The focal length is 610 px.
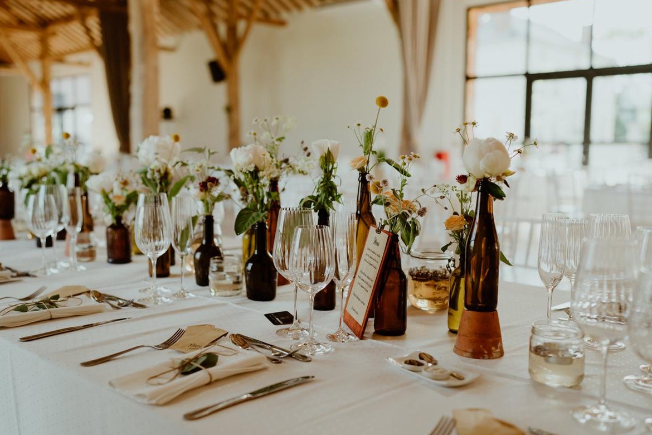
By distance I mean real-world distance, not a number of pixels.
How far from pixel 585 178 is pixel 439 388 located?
6981mm

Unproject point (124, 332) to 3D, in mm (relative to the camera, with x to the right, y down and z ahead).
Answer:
(-431, 245, 1298)

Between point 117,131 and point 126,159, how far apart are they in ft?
9.22

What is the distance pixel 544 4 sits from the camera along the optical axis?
8.47m

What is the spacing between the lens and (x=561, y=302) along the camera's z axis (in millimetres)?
1639

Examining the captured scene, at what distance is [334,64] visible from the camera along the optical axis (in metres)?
10.2

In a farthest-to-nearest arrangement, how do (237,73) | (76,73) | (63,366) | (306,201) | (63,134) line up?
(76,73)
(237,73)
(63,134)
(306,201)
(63,366)

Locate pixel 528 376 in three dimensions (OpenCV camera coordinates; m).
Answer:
(0.35, 0.28, 1.07)

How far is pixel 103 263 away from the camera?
2122 mm

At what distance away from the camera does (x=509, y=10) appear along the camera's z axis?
28.5ft

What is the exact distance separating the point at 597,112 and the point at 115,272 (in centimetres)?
779

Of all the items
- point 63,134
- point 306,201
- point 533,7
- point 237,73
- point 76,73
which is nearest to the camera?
point 306,201

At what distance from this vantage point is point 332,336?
1.27 m

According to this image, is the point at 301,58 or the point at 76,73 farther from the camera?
the point at 76,73

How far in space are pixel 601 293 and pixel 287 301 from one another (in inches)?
34.3

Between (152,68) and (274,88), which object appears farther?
(274,88)

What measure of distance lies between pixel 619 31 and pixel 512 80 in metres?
1.47

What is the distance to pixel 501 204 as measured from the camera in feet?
18.6

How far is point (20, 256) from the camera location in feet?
7.27

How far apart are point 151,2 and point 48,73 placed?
868 cm

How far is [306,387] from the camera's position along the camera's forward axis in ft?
3.26

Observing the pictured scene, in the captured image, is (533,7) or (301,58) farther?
(301,58)

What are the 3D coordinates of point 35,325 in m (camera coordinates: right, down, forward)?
(-0.64, 0.24, 1.33)
